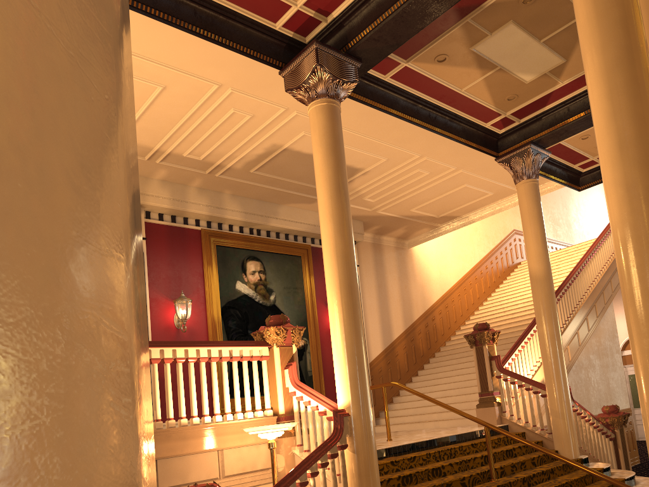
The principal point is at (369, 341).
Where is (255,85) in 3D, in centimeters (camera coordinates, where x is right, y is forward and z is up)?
(-148, 706, 328)

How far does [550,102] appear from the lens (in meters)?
8.15

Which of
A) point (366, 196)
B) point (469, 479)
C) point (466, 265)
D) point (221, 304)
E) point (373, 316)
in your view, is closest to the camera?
point (469, 479)

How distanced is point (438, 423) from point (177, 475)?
249 inches

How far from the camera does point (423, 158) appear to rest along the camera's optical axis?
973 cm

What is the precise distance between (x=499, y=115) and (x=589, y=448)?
5.48m

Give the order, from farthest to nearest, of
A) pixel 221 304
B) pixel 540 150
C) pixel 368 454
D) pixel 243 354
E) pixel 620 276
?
pixel 221 304
pixel 540 150
pixel 243 354
pixel 368 454
pixel 620 276

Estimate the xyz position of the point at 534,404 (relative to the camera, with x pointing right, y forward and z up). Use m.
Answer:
(3.16, 10.40, -1.19)

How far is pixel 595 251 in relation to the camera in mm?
13326

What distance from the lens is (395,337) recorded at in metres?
13.7

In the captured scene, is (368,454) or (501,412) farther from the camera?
(501,412)

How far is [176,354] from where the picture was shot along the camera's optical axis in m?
5.70

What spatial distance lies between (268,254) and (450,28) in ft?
19.5

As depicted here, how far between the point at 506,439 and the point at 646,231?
19.7ft

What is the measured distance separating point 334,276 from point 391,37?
2608 mm

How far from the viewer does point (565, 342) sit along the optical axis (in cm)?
1150

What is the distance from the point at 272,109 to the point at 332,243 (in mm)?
3081

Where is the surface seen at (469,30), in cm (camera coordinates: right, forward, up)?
(111, 633, 358)

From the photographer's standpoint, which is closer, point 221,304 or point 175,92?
point 175,92

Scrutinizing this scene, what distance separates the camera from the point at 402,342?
13777 mm

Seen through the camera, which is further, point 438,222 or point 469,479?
point 438,222

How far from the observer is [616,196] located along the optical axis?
123 inches

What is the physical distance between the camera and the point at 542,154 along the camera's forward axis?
8.95m
